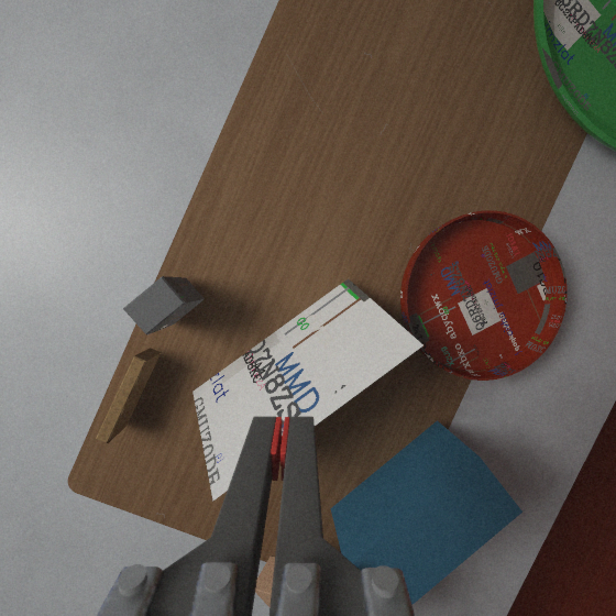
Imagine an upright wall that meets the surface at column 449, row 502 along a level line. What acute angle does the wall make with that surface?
roughly 90 degrees
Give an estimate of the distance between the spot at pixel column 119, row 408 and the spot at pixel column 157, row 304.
roughly 2.9 in
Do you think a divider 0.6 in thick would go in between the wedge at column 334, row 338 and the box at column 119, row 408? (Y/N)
Y
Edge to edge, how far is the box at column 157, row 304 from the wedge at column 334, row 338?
roughly 1.7 in
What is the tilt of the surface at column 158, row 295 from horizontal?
roughly 0 degrees
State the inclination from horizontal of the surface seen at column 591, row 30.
roughly 0 degrees
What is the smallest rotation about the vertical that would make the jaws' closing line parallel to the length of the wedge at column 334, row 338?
roughly 35 degrees
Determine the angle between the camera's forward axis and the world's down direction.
roughly 6 degrees
